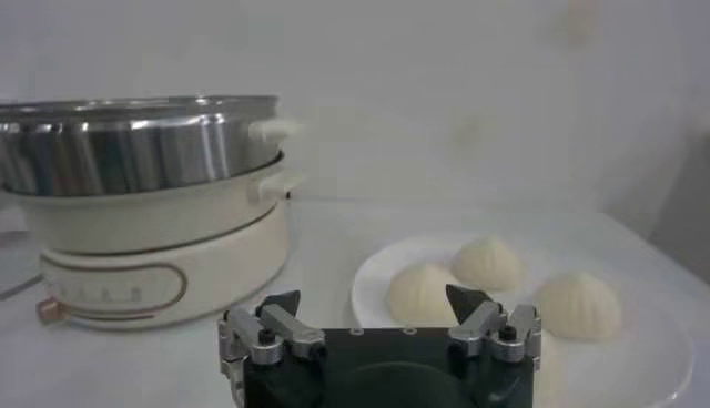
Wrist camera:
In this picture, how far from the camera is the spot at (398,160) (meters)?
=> 0.716 meters
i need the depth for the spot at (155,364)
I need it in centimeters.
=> 35.0 centimeters
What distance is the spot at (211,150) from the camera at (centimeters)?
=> 34.8 centimeters
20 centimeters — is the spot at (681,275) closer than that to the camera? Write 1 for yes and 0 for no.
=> 0
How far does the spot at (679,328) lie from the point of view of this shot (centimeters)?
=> 32.2 centimeters
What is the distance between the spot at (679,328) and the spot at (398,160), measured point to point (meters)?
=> 0.489 meters
